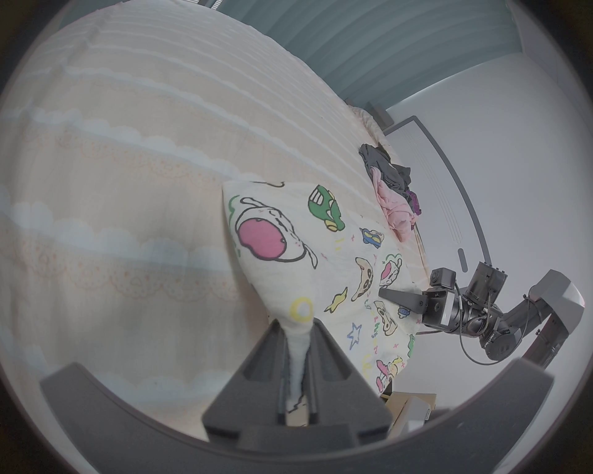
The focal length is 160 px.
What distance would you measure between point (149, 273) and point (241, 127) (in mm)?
159

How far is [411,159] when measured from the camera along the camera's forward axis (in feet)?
3.406

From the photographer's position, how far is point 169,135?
0.089 meters

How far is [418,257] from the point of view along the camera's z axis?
796 mm

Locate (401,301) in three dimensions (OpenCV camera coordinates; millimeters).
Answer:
(144, 87, 186)

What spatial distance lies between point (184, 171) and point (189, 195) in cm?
2.0

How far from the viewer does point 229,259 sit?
0.101 metres

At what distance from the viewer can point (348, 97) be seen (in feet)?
3.936

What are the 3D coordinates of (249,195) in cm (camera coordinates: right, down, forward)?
(-3.1, -2.8, 10.3)

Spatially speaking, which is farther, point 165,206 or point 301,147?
point 301,147

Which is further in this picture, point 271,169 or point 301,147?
point 301,147

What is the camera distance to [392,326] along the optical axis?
0.165 m

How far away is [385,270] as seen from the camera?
206 millimetres

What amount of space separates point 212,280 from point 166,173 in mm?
78

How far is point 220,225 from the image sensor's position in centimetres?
10.3

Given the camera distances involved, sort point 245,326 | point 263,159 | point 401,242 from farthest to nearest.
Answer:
point 401,242 → point 263,159 → point 245,326

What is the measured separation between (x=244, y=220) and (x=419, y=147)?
1539 mm

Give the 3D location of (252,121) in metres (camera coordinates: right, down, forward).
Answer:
(-0.052, -0.138, 0.161)

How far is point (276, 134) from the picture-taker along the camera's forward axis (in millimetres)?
184

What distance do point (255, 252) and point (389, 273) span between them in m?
0.202

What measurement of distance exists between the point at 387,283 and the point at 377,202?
28.5 centimetres

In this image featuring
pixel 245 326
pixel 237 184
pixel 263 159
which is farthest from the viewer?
pixel 263 159

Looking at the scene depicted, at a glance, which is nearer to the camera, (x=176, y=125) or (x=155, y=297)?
(x=155, y=297)
